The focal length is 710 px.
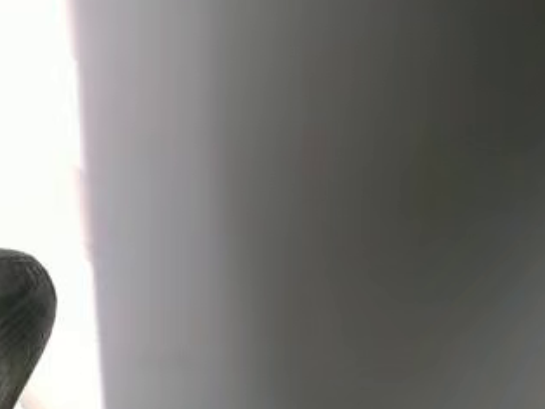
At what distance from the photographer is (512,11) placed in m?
0.074

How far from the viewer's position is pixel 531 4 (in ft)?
0.243

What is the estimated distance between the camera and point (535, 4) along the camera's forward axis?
0.243ft

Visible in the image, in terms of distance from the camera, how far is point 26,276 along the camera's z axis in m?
0.088
